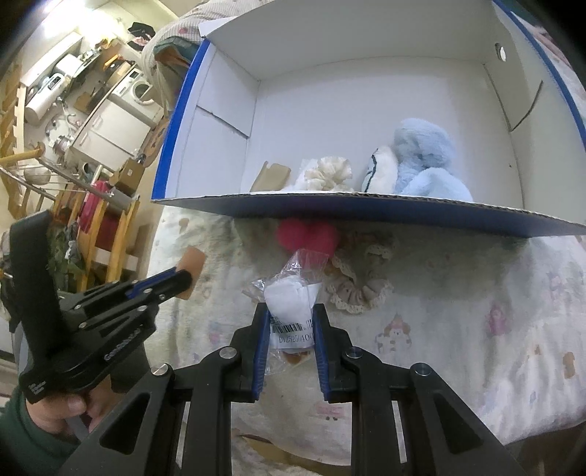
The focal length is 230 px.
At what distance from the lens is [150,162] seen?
1706mm

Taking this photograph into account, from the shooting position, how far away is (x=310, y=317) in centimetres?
11.0

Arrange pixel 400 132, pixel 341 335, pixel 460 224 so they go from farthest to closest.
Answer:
pixel 400 132, pixel 460 224, pixel 341 335

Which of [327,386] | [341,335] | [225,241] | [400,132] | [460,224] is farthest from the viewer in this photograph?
[225,241]

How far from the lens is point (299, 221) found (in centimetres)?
18.4

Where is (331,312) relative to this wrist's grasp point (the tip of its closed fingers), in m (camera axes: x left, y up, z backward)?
(-0.031, -0.012, -0.050)

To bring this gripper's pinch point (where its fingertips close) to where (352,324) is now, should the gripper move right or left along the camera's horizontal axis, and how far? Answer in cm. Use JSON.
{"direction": "right", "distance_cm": 4.8}

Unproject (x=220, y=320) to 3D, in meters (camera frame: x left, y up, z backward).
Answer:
(0.075, -0.071, -0.222)

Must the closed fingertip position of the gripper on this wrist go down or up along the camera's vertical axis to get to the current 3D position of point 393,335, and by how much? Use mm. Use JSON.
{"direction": "down", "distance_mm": 27}

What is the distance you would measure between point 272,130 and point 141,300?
23.6cm

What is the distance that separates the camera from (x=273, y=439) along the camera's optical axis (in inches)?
6.49

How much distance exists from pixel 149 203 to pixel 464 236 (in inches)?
71.27

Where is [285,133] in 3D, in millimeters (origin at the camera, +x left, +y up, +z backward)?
(8, 143, -241)

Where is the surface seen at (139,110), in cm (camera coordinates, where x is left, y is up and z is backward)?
(177.9, 167.4, -177.4)

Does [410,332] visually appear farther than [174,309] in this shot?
No

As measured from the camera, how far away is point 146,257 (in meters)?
1.218

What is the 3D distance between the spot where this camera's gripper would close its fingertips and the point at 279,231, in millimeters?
85

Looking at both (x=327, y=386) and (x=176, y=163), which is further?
(x=176, y=163)

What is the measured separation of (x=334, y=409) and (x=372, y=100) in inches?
11.86

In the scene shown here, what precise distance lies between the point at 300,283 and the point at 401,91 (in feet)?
0.751

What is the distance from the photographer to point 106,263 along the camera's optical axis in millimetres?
1156

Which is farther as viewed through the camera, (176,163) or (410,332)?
(176,163)

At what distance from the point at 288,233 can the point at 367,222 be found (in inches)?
2.70

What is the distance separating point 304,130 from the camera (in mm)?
228

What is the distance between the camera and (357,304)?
161mm

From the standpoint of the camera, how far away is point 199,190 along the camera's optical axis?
0.691 ft

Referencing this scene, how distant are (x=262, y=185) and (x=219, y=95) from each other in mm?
127
